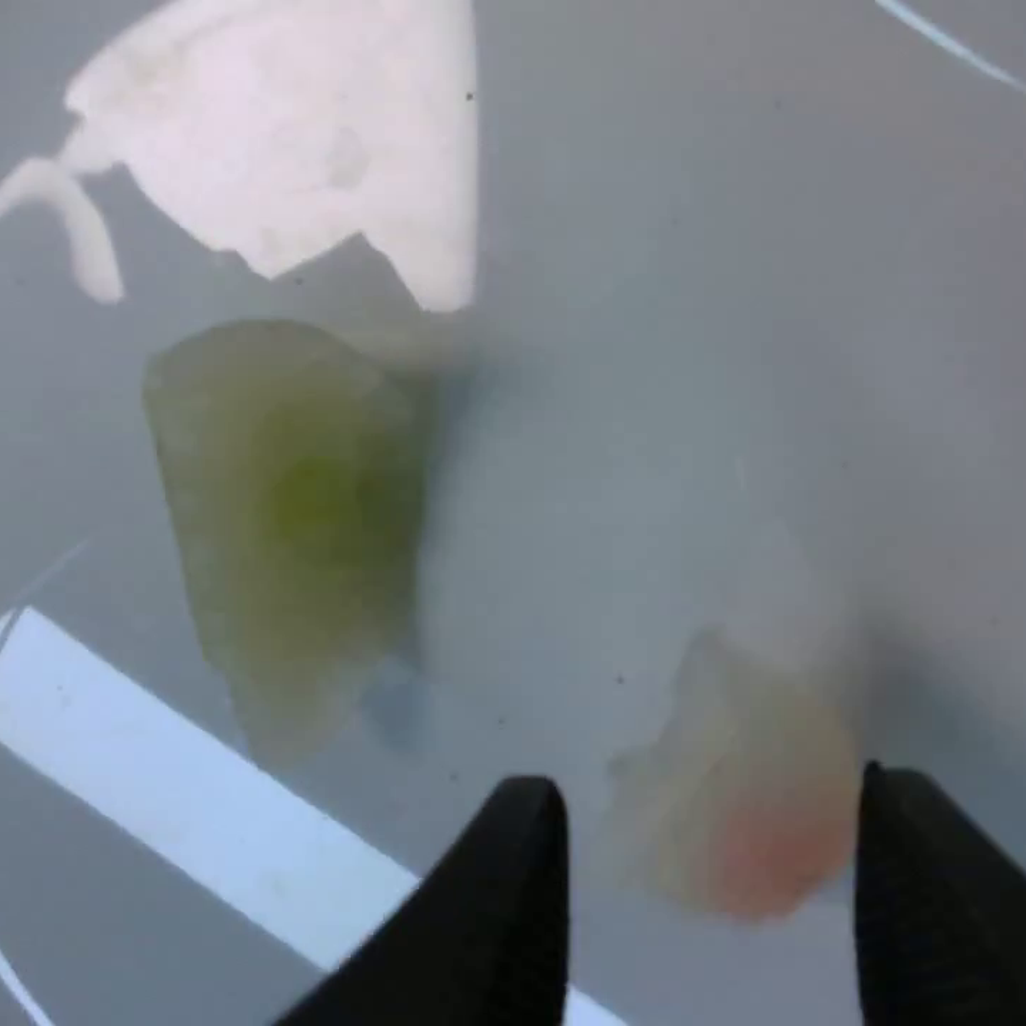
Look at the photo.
Operator: Is the green dumpling @ (294,513) too wide to grasp if the fingers open to 90 mm?
Options: No | Yes
Robot: No
Operator: which way does the pink dumpling @ (741,798) move in the image to get to the green dumpling @ (294,513), up or down?
Options: down | up
Robot: up
Operator: Getting the pink dumpling @ (741,798) to the green dumpling @ (294,513) means moving it which way on screen, right or left?
Options: left | right
Robot: left
